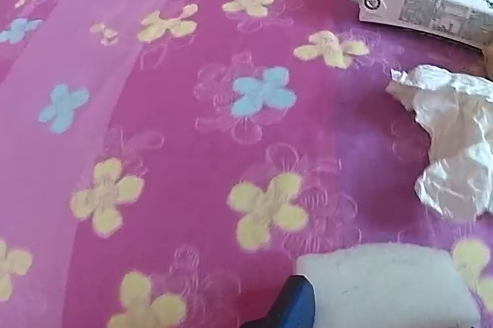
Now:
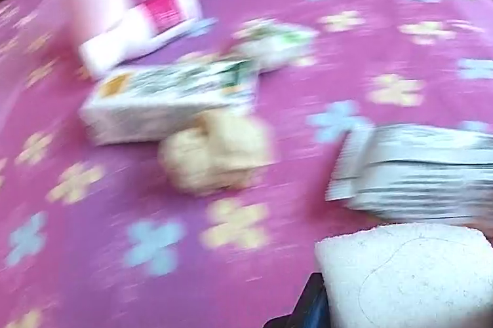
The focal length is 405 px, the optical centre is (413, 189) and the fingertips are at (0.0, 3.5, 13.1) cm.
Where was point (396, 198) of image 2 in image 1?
out of view
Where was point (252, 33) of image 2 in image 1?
out of view
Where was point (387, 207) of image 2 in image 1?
out of view
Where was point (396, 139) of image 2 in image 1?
out of view
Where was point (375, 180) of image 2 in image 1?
out of view
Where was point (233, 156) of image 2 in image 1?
out of view
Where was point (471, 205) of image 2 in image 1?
out of view
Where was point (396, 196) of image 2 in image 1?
out of view
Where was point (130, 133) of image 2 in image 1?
[414, 21]
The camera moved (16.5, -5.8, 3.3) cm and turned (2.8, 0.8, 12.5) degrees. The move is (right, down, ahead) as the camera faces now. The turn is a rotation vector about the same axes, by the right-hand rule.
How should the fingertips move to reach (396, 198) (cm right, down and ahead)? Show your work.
Same point in image 1: out of view, so can't triangulate
Depth ≈ 21.4 cm
Right of the camera = (x - centre x) × depth / focal length = (396 - 413) × 21.4 / 405 = -0.9 cm
Down from the camera = (y - centre y) × depth / focal length = (198 - 189) × 21.4 / 405 = 0.5 cm
From the fingertips = (right, down, depth) - fingertips = (-0.9, 0.5, 21.4) - (0.0, 3.5, 13.1) = (-0.9, -3.0, 8.3) cm
Between the fingers? no
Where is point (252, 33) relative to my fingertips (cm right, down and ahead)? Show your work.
Same point in image 1: out of view, so can't triangulate
Depth ≈ 29.0 cm
Right of the camera ≈ -13.0 cm
Down from the camera ≈ -12.5 cm
From the fingertips = (right, down, depth) - fingertips = (-13.0, -12.5, 29.0) - (0.0, 3.5, 13.1) = (-13.0, -16.0, 15.9) cm
Between the fingers? no
